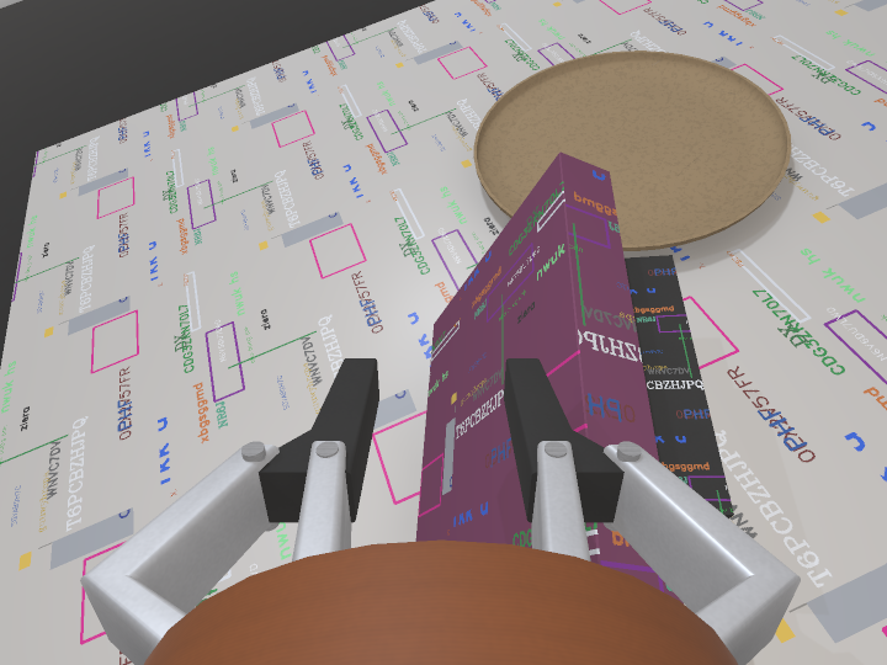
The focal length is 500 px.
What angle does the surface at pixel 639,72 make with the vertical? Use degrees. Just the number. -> 70
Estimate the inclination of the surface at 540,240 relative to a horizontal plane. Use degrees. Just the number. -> 58
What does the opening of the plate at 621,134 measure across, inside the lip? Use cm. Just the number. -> 23.0
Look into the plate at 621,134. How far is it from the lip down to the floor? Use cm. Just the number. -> 1.4
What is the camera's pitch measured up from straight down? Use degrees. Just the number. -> 34
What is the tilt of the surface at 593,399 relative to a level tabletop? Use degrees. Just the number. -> 32
